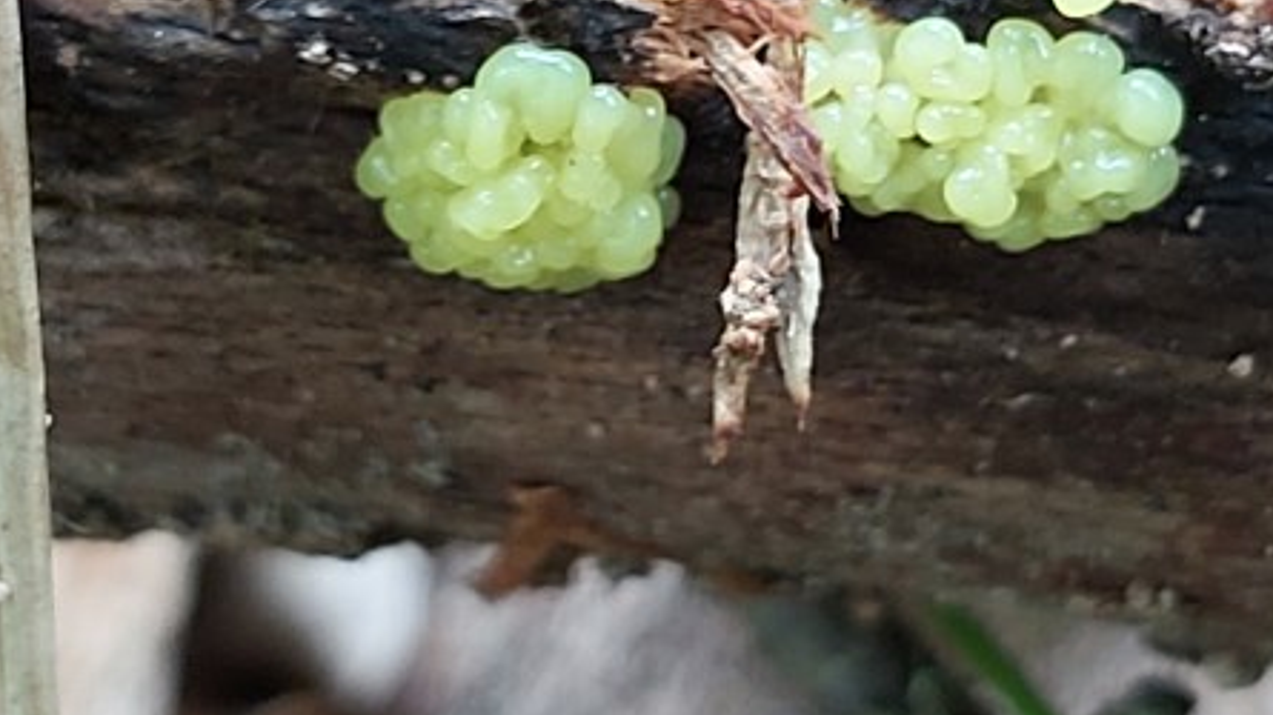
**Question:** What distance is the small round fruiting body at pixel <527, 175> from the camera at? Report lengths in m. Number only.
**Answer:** 0.105

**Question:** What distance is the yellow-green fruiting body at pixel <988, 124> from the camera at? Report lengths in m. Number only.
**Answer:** 0.105

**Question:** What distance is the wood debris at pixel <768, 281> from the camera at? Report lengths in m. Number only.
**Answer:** 0.105

